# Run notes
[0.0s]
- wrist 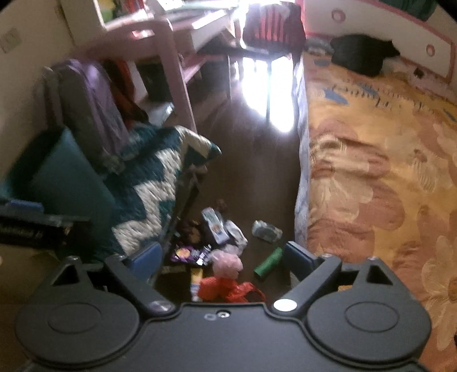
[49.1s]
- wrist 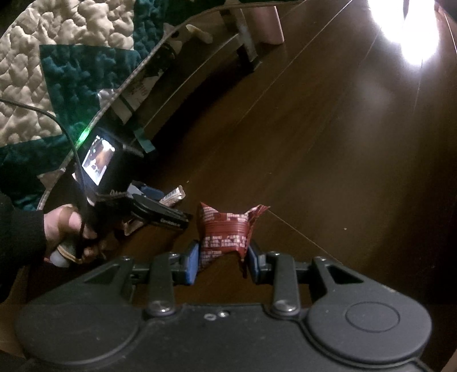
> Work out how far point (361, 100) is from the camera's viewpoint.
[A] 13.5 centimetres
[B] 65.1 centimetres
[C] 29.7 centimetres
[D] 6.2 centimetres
[C] 29.7 centimetres
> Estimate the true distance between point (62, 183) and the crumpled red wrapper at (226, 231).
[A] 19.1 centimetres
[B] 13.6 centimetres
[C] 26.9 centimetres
[C] 26.9 centimetres
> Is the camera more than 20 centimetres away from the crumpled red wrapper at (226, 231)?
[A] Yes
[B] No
[B] No
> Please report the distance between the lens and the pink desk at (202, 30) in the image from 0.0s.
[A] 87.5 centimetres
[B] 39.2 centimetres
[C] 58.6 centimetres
[C] 58.6 centimetres
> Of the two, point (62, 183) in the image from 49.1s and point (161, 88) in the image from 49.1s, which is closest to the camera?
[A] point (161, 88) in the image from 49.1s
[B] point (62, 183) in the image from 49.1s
[B] point (62, 183) in the image from 49.1s
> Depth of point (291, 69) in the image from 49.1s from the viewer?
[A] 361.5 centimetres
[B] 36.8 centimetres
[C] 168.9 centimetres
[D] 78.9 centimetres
[B] 36.8 centimetres
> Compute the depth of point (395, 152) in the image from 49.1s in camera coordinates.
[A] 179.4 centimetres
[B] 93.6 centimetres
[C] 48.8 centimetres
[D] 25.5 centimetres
[D] 25.5 centimetres
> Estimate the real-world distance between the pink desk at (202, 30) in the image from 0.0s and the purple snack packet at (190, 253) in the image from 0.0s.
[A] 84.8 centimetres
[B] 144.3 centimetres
[A] 84.8 centimetres
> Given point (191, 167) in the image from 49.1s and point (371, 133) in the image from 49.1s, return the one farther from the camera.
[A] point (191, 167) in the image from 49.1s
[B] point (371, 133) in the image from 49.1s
[A] point (191, 167) in the image from 49.1s
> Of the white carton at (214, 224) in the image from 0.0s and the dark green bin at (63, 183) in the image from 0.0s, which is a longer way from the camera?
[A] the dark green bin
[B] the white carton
[B] the white carton
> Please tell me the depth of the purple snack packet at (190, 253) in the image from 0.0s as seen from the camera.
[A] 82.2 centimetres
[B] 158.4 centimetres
[A] 82.2 centimetres
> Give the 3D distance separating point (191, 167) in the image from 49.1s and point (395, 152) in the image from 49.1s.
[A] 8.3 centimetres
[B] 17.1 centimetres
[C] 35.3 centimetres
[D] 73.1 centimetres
[C] 35.3 centimetres
